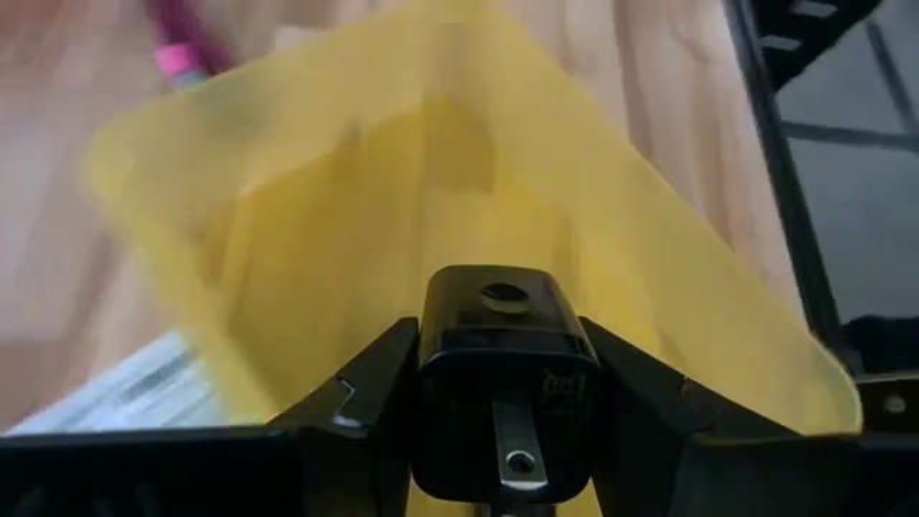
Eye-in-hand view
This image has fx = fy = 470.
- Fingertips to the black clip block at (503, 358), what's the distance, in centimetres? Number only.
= 3.4
